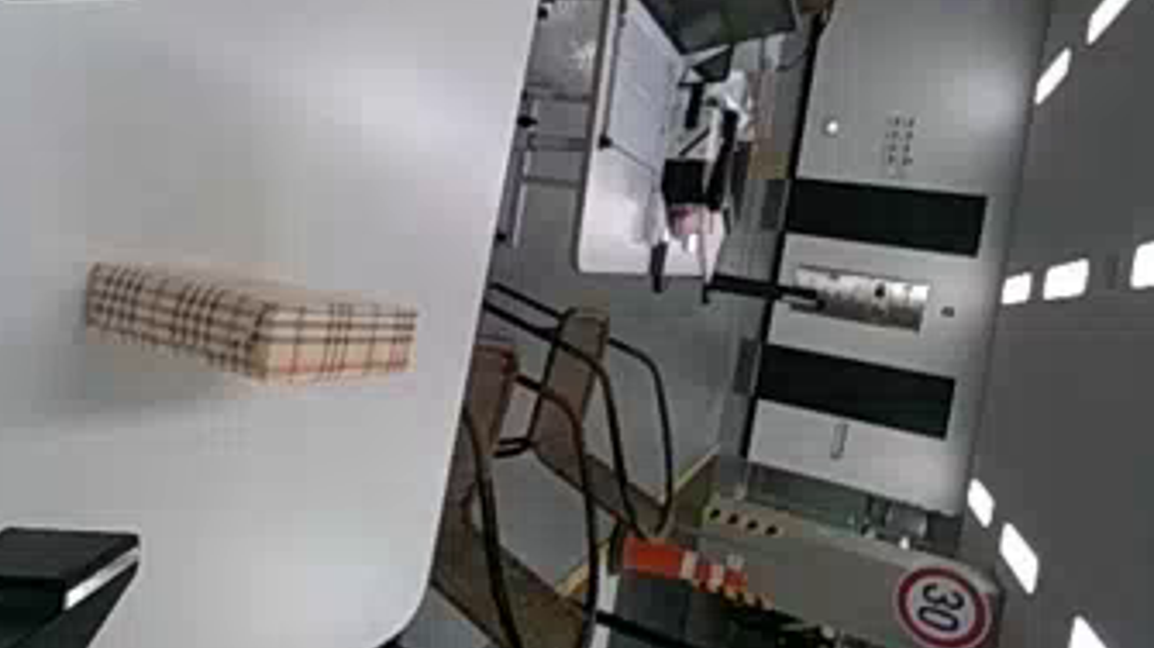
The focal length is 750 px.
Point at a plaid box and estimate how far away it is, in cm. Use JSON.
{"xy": [256, 325], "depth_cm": 27.4}
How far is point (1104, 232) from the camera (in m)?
5.56
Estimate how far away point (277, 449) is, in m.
0.45
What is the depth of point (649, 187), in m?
1.47
